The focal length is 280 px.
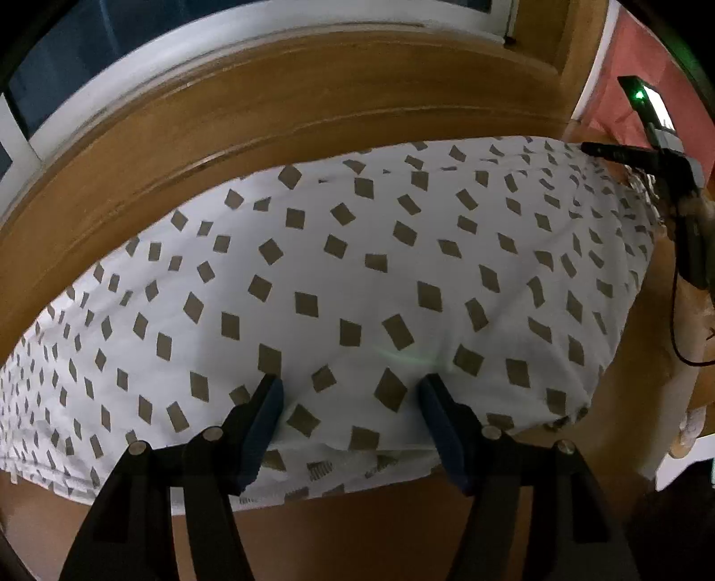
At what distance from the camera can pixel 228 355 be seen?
0.115 metres

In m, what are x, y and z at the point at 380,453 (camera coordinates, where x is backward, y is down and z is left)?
(-0.102, 0.064, -0.011)

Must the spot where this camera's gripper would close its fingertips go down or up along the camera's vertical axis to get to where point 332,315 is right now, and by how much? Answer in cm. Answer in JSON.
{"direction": "up", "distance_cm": 2.8}

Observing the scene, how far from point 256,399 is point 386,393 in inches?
2.10

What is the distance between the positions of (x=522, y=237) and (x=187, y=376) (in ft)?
0.655

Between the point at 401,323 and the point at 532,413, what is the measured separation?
80mm

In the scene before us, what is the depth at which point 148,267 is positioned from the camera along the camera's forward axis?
13.4cm

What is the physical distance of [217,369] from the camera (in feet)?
0.371

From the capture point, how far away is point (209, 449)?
0.065m

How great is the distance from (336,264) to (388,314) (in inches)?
1.39

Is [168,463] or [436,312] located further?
[436,312]

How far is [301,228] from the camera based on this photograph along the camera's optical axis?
141 mm

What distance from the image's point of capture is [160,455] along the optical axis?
6.3cm

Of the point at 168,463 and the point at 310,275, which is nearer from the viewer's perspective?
the point at 168,463

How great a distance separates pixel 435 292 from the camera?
0.413ft

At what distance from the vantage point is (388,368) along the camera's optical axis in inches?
4.52

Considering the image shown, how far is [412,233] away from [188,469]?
0.463 ft

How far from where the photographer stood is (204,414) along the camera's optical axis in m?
0.105

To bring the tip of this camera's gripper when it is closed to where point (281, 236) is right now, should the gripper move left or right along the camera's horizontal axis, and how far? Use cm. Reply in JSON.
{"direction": "left", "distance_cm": 3.8}

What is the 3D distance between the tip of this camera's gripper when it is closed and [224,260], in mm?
89

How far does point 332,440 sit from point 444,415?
0.151 feet

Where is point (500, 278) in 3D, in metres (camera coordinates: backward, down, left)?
(-0.129, -0.012, -0.077)

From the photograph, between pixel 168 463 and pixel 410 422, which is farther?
pixel 410 422

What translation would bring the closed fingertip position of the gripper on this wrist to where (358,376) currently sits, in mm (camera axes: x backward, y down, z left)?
(17, -3, -2)

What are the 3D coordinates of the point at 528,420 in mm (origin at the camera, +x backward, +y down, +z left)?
(-103, 57, -84)
